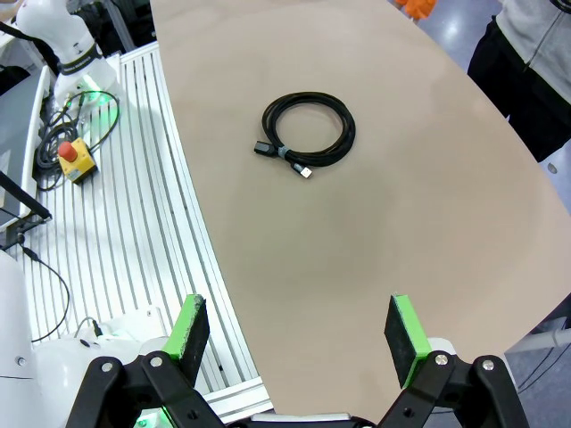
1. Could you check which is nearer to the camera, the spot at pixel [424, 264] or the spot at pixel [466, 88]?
the spot at pixel [424, 264]
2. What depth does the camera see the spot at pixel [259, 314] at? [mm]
402 millimetres
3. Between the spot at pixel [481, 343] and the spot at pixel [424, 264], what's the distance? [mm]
145 millimetres
